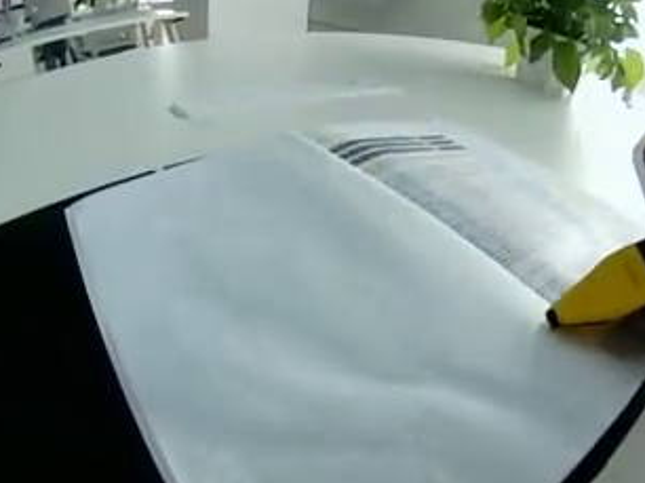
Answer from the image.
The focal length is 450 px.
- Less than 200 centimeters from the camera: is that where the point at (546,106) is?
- Yes.
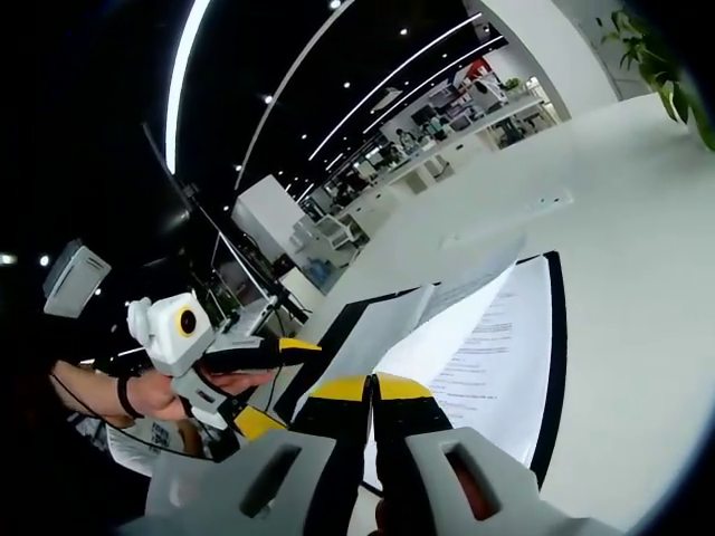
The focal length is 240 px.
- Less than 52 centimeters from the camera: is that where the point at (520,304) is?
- Yes.
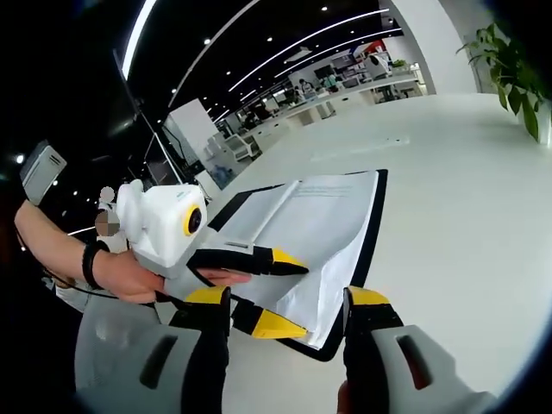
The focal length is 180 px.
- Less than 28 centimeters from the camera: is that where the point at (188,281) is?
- Yes.
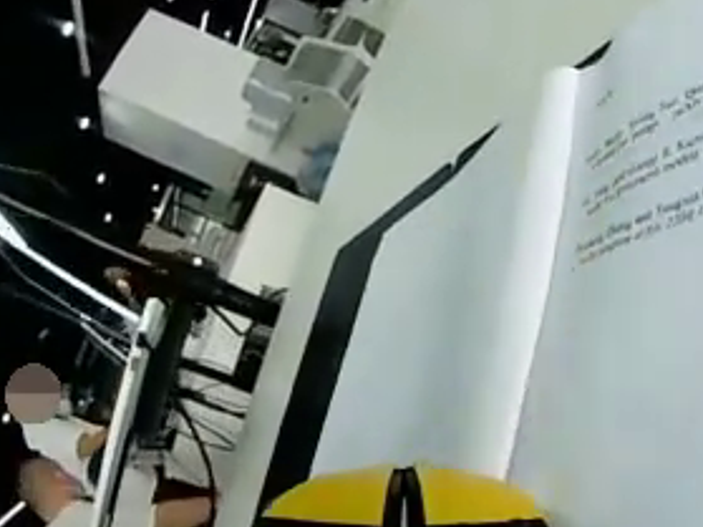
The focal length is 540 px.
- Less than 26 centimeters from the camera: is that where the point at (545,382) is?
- Yes.
